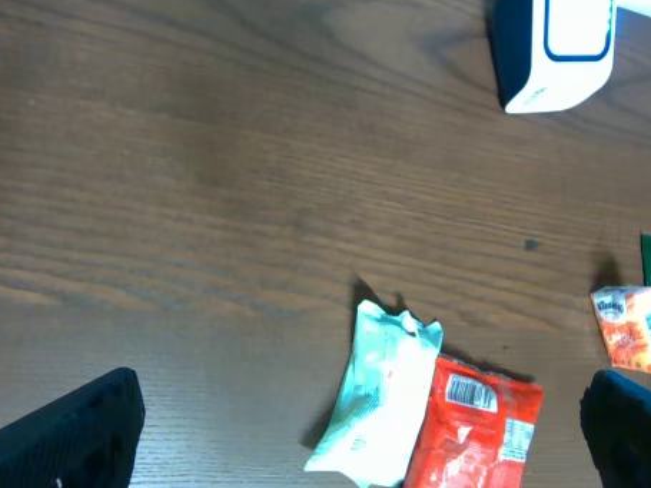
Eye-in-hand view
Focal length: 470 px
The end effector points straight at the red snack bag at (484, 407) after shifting 9.9 cm to the right and 21.2 cm down.
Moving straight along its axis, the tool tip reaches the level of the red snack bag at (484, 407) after 19.5 cm.
